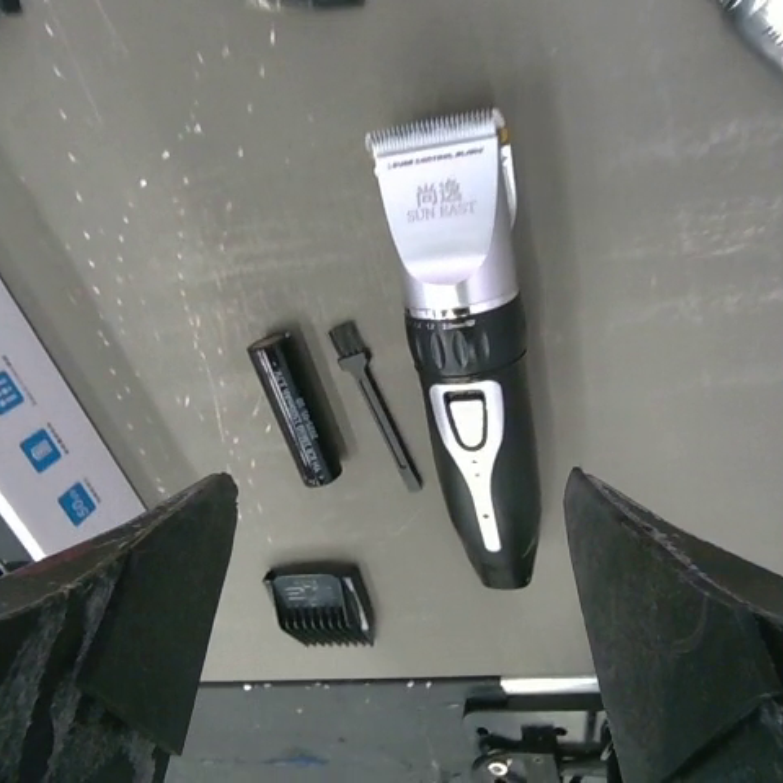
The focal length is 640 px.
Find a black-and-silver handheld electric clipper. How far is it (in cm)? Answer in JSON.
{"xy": [442, 170], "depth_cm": 19.3}
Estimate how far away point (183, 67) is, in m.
0.224
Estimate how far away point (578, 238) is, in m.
0.222
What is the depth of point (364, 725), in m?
0.362
